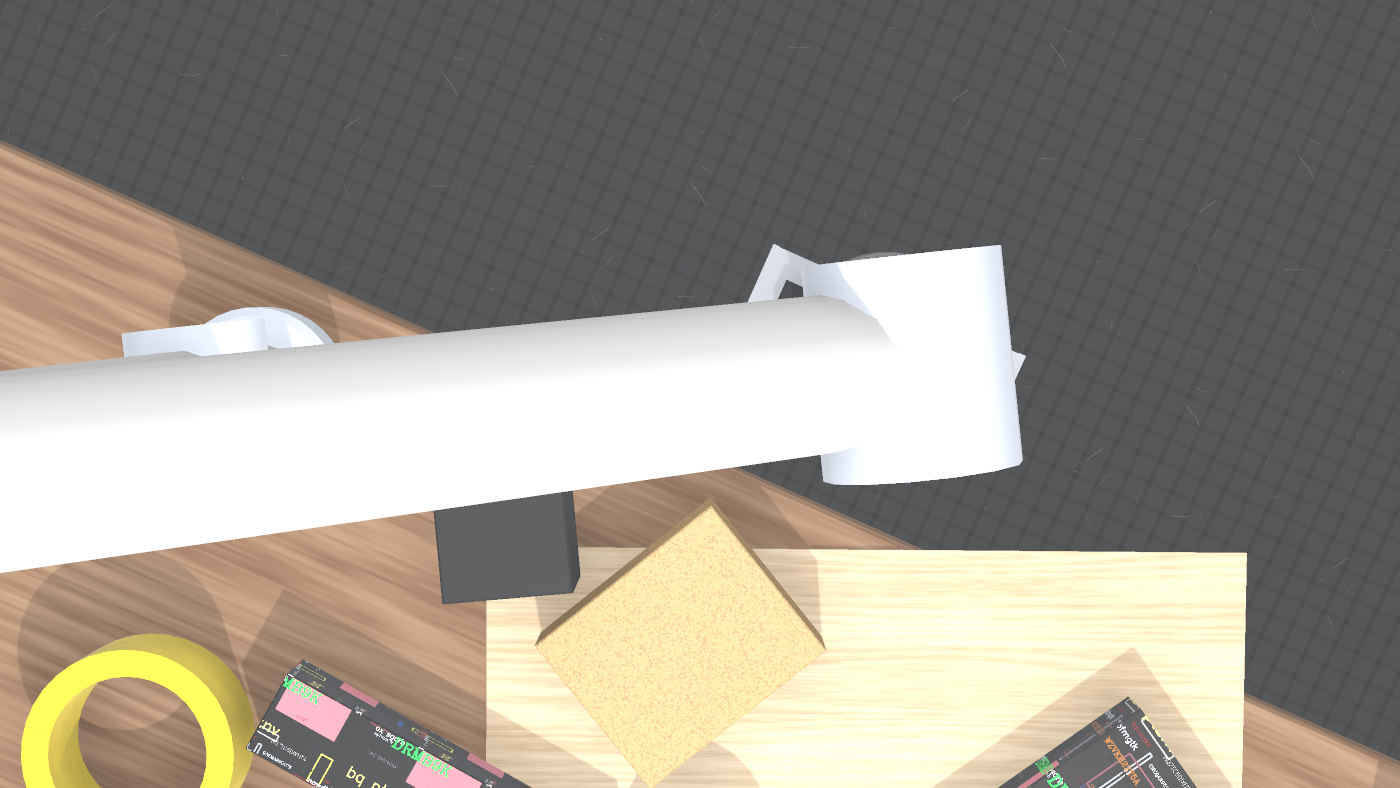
### Let me know the depth of the box at 680,643. [centimeters] Return JSON.
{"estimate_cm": 100.2}

### Let me know the depth of the spot at 688,531. [centimeters] Return JSON.
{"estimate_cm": 99.9}

### Let me know the depth of the cube at 508,549. [centimeters] Return JSON.
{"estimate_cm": 98.0}

### Let me know the depth of the spot at 653,746. [centimeters] Return JSON.
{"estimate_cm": 100.4}

### Let me know the depth of the spot at 690,630. [centimeters] Return JSON.
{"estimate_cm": 100.1}

